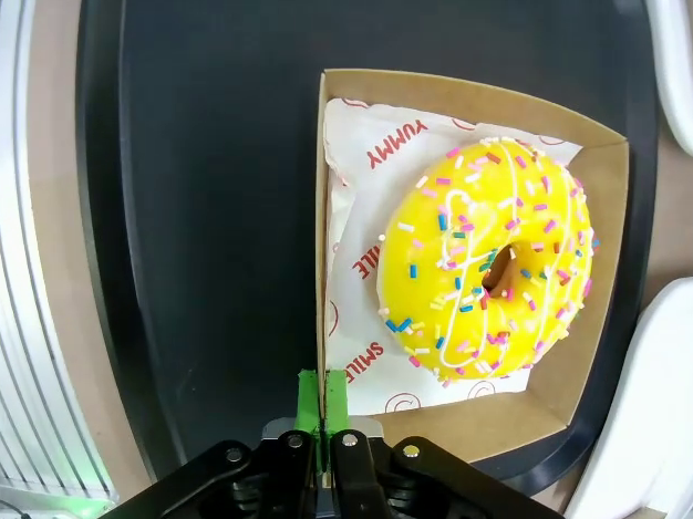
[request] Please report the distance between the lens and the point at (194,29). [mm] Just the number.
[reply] 131
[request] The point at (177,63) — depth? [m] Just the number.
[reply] 0.133
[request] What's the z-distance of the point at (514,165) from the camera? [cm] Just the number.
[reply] 12.6
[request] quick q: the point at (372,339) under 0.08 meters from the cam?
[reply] no
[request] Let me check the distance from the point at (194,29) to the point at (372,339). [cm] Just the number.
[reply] 14.2
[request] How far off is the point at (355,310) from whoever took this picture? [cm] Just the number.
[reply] 15.6
